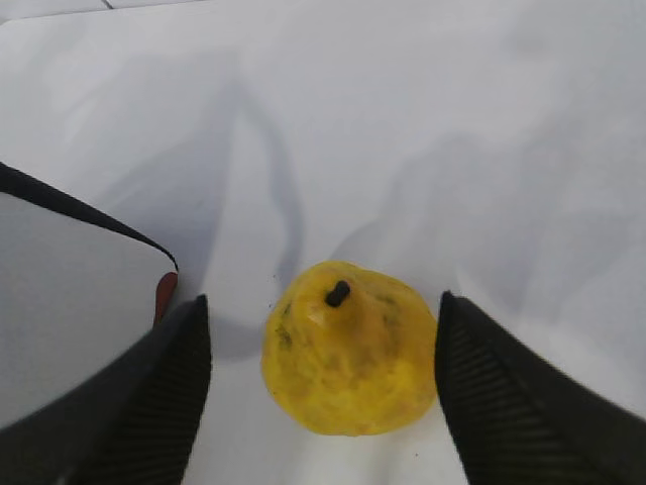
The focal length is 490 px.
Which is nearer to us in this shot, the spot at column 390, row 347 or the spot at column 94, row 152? The spot at column 390, row 347.
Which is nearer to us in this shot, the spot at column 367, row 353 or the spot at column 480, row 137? The spot at column 367, row 353.
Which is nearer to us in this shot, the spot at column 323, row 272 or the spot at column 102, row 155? The spot at column 323, row 272.
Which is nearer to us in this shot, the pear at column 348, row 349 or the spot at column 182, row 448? The spot at column 182, row 448.
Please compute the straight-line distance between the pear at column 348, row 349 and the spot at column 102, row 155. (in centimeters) Approx. 32.1 cm.
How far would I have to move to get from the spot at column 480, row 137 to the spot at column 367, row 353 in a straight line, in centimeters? Approx. 14.7 cm.
